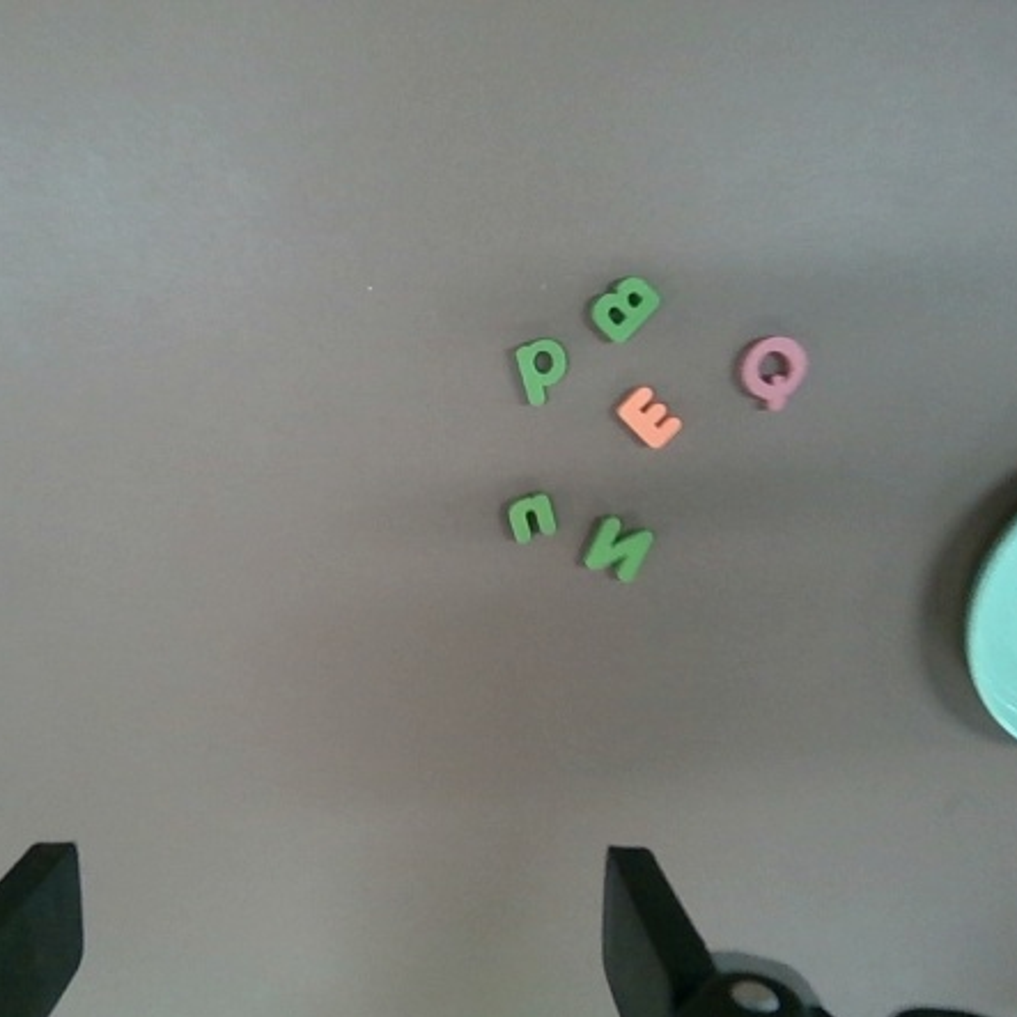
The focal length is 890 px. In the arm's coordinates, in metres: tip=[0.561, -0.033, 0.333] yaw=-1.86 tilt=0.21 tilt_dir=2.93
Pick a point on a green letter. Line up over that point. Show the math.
Green letter: pixel (616, 549)
Spot straight below the gripper: (368, 488)
Gap right in the image: about 0.139 m
Gap up in the image: about -0.037 m
Image right, in the arm's axes = (cos(yaw), sin(yaw)) = (cos(-1.86), sin(-1.86)) = (-0.285, -0.958)
Image up, in the arm's axes = (-sin(yaw), cos(yaw)) = (0.958, -0.285)
Move = gap right * image right + gap up * image up = 0.139 * (-0.285, -0.958) + (-0.037) * (0.958, -0.285) = (-0.075, -0.123) m
New position = tip + move = (0.561, -0.033) + (-0.075, -0.123) = (0.486, -0.156) m
Distance to move = sqrt((-0.075)^2 + (-0.123)^2) = 0.144 m
Lined up to begin with (within 0.02 m)? 0.144 >= 0.02, so no
